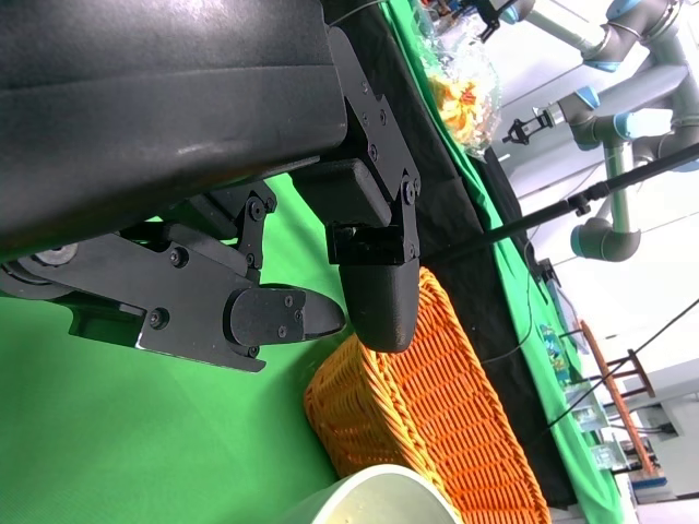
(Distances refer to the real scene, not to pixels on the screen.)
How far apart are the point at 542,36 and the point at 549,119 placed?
0.459 meters

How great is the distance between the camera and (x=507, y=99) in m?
1.510

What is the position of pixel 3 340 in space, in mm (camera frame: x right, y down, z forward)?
(-145, 32, 173)

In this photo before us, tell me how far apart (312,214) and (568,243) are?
1.437m

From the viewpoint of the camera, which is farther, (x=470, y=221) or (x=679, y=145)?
(x=679, y=145)

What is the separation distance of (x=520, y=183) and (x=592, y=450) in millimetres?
971

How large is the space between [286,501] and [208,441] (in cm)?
7.0

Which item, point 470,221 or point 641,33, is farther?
point 641,33

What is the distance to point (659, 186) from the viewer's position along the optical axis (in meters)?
1.490

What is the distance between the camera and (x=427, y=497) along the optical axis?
0.741ft

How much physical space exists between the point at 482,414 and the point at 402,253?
13.35 inches

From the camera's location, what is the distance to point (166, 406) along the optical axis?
0.222 m

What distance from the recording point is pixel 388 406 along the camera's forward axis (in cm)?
25.1

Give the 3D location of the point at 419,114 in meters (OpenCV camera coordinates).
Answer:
(0.110, -0.260, 0.743)

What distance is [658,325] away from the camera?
5.220 ft

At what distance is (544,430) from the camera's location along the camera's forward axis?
0.844 meters

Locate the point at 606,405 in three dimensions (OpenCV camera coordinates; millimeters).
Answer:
(655, 373, 1106)

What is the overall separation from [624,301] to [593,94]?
0.858m

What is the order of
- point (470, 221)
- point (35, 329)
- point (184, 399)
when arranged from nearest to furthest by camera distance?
point (35, 329)
point (184, 399)
point (470, 221)

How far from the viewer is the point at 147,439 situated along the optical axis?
8.15 inches

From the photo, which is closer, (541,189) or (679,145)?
(679,145)

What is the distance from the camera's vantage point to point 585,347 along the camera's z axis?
1408mm

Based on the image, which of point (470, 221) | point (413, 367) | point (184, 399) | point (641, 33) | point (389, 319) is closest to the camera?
point (389, 319)
